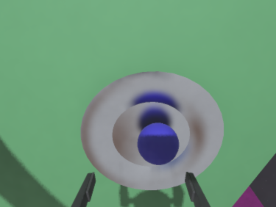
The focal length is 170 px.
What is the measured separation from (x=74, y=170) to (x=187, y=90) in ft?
0.754

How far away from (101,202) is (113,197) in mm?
30

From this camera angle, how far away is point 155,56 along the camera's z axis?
0.207 m

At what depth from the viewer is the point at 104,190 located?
30.1 cm

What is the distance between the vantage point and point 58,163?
0.277 meters

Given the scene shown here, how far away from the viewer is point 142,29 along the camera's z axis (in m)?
0.195

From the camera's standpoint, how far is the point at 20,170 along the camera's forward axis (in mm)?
284

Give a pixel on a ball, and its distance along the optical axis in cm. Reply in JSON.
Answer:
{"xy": [157, 144], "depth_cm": 19.3}

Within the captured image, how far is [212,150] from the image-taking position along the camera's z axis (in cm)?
24.4

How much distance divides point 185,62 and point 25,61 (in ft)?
0.653

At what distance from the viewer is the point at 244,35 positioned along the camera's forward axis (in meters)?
0.196

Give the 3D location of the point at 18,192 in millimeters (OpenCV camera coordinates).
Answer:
(-227, 170, 307)

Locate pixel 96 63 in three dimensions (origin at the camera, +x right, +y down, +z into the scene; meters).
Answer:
(-0.051, -0.049, 0.211)

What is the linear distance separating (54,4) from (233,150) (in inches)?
12.24

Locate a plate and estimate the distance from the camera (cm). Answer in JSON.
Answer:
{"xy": [142, 108], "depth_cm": 23.0}

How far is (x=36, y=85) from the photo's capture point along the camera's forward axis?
8.79 inches
